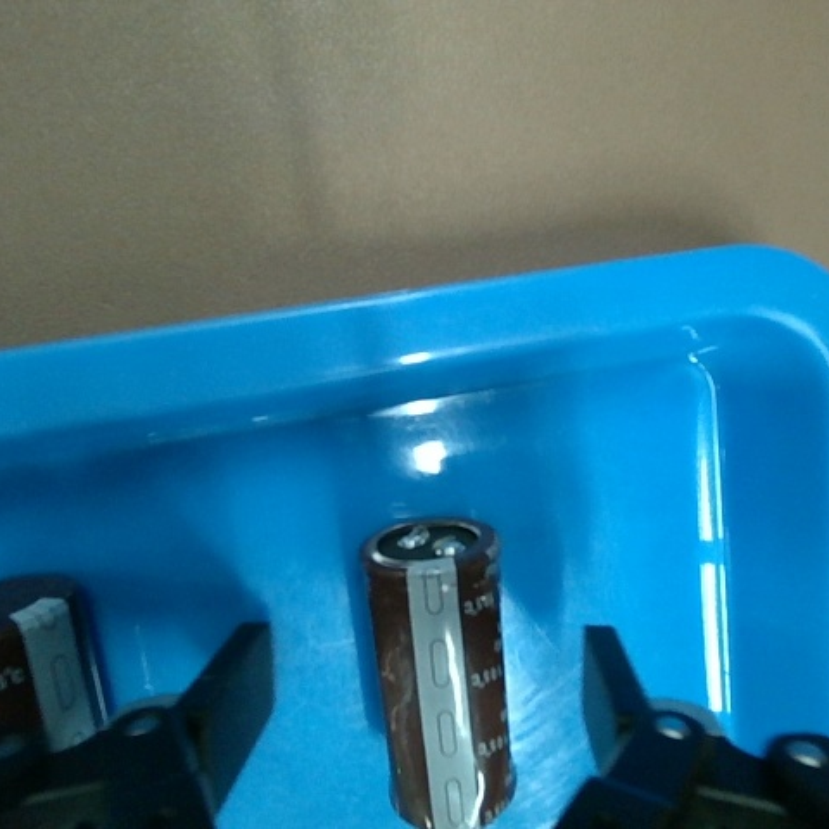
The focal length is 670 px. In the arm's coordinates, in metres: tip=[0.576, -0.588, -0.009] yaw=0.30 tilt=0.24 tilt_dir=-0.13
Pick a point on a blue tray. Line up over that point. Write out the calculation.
Blue tray: at (664, 423)
Going straight down, the gripper lands at: (426, 674)
Gap right in the image ≈ 0.060 m
Gap up in the image ≈ 0.059 m
Image right, in the arm's axes = (cos(yaw), sin(yaw)) = (cos(0.30), sin(0.30)) = (0.955, 0.296)
Image up, in the arm's axes = (-sin(yaw), cos(yaw)) = (-0.296, 0.955)
Move = gap right * image right + gap up * image up = 0.060 * (0.955, 0.296) + 0.059 * (-0.296, 0.955) = (0.040, 0.074) m
Target = tip + move = (0.576, -0.588) + (0.040, 0.074) = (0.616, -0.514) m
Length of the move = sqrt(0.040^2 + 0.074^2) = 0.084 m
Already lined up (within 0.02 m)? 0.084 >= 0.02, so no
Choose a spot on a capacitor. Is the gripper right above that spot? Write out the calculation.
Capacitor: at (434, 570)
Going straight down, the gripper lands at: (426, 674)
Gap right in the image ≈ -0.002 m
Gap up in the image ≈ 0.040 m
Image right, in the arm's axes = (cos(yaw), sin(yaw)) = (cos(0.30), sin(0.30)) = (0.955, 0.296)
Image up, in the arm's axes = (-sin(yaw), cos(yaw)) = (-0.296, 0.955)
Move = gap right * image right + gap up * image up = -0.002 * (0.955, 0.296) + 0.040 * (-0.296, 0.955) = (-0.014, 0.038) m
Target = tip + move = (0.576, -0.588) + (-0.014, 0.038) = (0.562, -0.550) m
Length of the move = sqrt((-0.014)^2 + 0.038^2) = 0.040 m
Lined up (within 0.02 m)? 0.040 >= 0.02, so no
